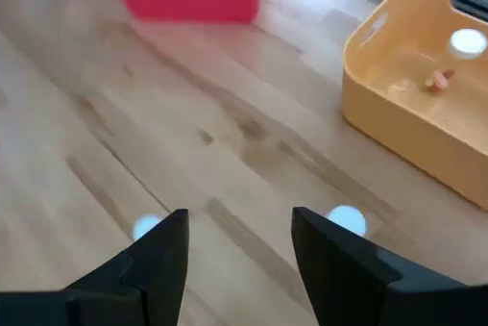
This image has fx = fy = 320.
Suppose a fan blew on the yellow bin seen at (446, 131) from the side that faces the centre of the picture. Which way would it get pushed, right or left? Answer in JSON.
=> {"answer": "right"}
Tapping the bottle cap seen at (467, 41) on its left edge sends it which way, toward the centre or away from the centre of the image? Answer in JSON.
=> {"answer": "away from the centre"}
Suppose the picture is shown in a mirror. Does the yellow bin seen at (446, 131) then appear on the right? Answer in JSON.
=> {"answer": "no"}
